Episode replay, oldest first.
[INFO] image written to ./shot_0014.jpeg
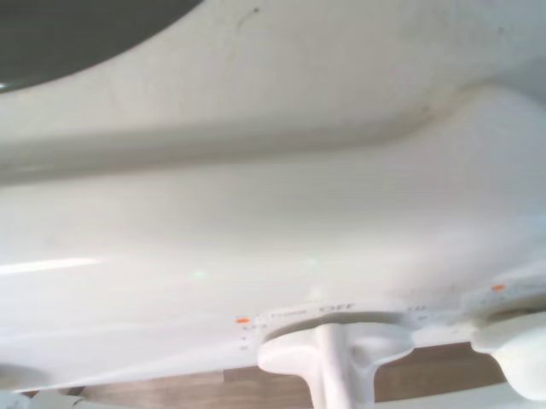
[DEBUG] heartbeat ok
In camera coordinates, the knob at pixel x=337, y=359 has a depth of 14.2 centimetres.
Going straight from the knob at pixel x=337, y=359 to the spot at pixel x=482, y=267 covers 4.6 centimetres.
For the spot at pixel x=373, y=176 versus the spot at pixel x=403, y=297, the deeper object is the spot at pixel x=403, y=297.
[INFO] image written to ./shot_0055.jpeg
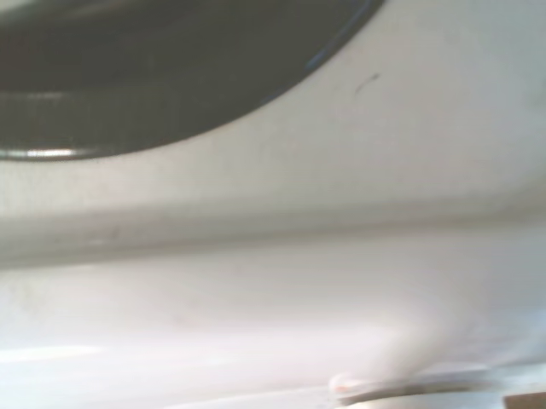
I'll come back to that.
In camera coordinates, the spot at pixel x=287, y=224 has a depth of 11.1 centimetres.
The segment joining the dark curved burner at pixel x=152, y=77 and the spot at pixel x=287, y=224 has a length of 4.3 centimetres.
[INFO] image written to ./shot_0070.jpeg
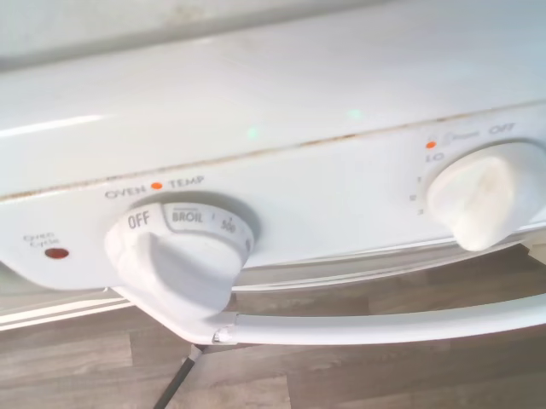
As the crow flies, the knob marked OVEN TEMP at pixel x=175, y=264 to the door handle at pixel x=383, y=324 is 15.1 centimetres.
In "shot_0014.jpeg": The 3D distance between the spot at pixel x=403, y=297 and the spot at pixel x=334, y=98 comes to 5.7 centimetres.
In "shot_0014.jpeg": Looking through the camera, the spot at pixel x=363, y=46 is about 12.0 centimetres away.
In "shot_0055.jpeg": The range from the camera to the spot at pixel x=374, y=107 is 11.4 centimetres.
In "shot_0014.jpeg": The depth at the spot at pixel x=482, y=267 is 12.4 centimetres.
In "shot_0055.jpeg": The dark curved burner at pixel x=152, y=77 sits 11.0 centimetres from the camera.
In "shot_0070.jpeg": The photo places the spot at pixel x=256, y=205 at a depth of 21.4 centimetres.
